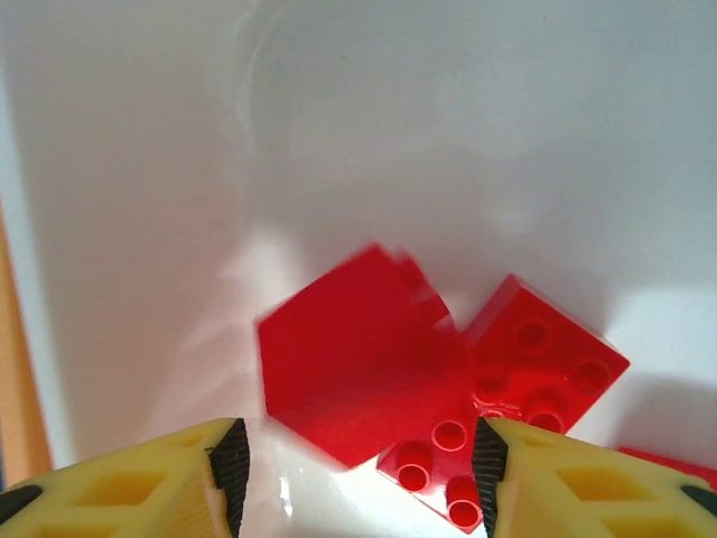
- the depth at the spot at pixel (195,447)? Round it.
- Somewhere near 3 inches.
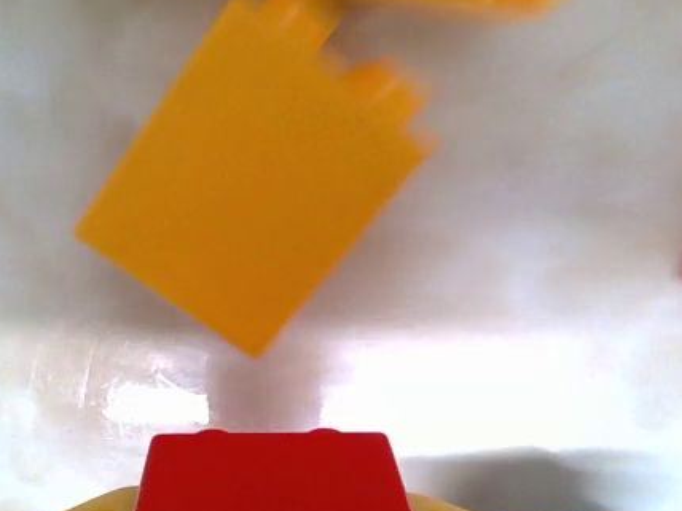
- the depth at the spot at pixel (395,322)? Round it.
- Somewhere near 5 inches.
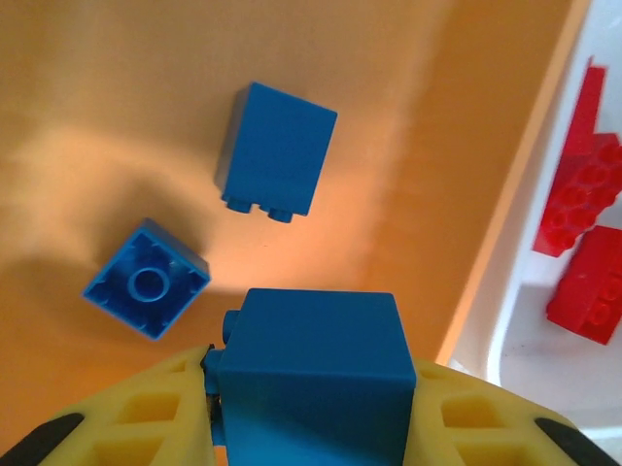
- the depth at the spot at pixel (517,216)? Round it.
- Somewhere near 5 inches.
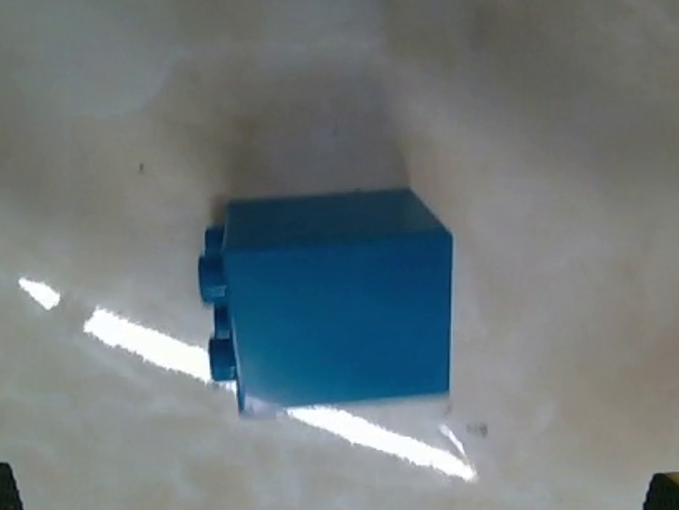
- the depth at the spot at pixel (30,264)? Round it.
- Somewhere near 5 inches.
